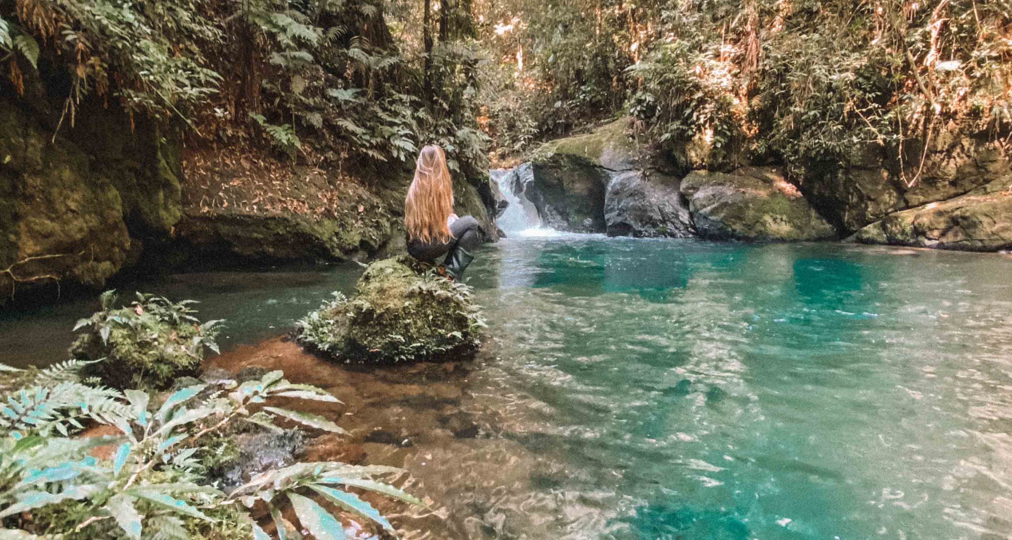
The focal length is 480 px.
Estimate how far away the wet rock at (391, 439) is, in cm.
304.5
